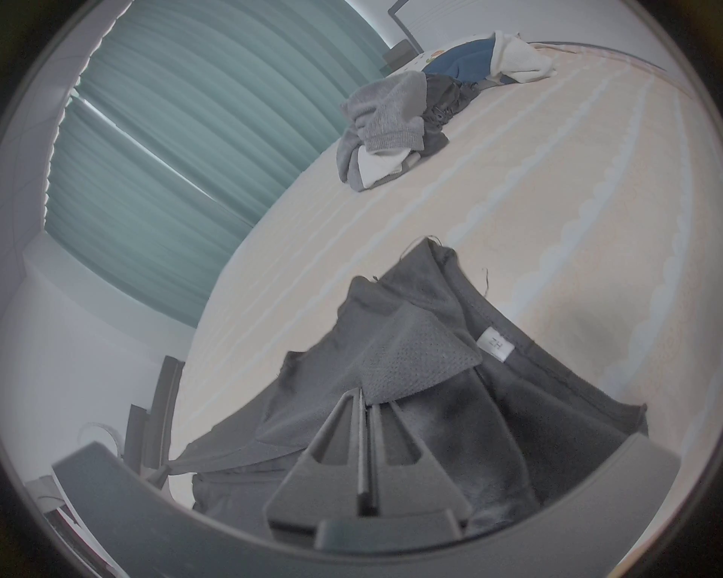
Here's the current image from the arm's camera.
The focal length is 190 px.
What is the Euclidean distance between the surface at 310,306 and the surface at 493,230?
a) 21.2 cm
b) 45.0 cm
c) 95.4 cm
a)
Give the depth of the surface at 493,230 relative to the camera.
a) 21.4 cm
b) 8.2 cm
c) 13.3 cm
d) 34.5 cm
c)
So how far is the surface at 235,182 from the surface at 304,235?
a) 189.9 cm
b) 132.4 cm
b)
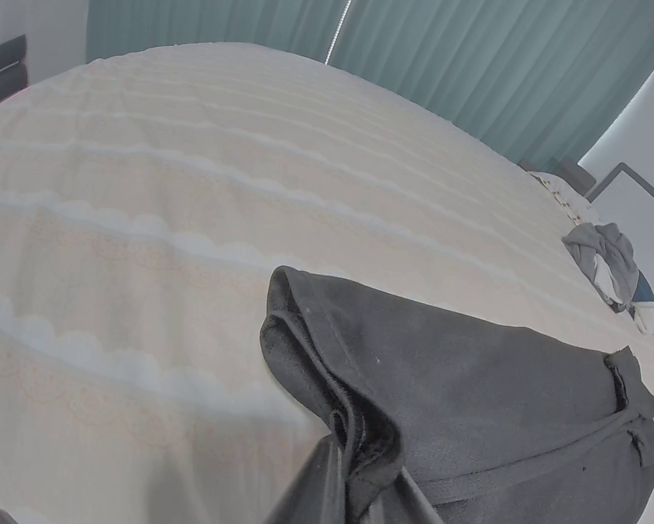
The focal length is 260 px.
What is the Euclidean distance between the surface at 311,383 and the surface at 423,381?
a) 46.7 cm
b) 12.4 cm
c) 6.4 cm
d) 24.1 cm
c)
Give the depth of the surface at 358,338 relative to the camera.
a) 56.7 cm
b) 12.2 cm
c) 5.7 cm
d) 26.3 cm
b)
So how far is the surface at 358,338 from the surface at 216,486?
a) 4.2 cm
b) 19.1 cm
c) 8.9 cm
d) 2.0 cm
c)
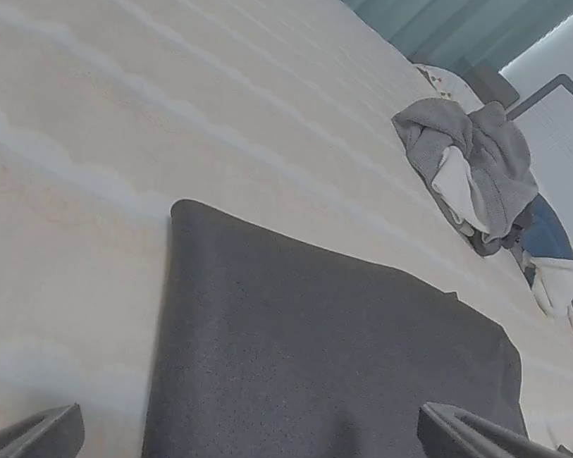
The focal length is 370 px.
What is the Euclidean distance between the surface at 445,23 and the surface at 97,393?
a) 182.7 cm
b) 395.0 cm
a)
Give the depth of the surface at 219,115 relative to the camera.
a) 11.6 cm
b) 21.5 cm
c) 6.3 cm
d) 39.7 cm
b)
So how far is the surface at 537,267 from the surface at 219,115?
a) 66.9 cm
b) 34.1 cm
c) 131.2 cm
a)
